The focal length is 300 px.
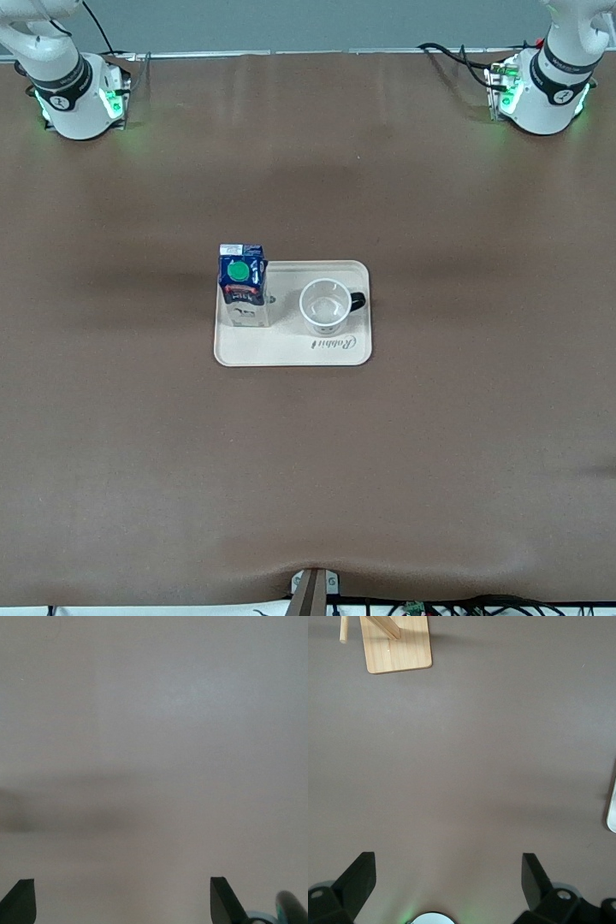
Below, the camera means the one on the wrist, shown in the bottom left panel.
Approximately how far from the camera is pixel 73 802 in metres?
0.63

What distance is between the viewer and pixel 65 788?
0.63 m

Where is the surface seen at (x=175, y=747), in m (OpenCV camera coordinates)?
(0.043, -0.046, 0.623)

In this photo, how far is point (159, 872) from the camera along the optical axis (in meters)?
0.66

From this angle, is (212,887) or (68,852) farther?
(68,852)

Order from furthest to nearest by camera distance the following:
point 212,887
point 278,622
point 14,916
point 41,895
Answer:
point 41,895
point 278,622
point 212,887
point 14,916

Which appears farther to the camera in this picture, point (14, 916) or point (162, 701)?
point (162, 701)

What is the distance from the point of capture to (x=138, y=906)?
2.202 feet

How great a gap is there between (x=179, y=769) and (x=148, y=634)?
277 millimetres

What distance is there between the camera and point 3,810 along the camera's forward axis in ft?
2.07

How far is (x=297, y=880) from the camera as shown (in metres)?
0.67

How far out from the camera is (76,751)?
24.37 inches

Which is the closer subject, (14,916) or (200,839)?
(14,916)

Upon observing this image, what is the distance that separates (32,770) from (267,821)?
1.696 ft

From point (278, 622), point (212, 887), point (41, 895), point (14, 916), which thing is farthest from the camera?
point (41, 895)

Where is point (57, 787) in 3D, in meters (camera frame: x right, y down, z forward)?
(-0.207, 0.036, 0.628)

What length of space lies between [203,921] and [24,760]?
54.0cm

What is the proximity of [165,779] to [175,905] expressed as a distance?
0.29 metres

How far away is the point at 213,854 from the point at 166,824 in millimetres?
125

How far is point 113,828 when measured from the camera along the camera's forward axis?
2.113 ft

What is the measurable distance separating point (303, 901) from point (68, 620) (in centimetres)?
79.1

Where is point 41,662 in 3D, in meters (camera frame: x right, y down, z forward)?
(-0.227, -0.217, 0.592)

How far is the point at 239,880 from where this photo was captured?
2.191 feet
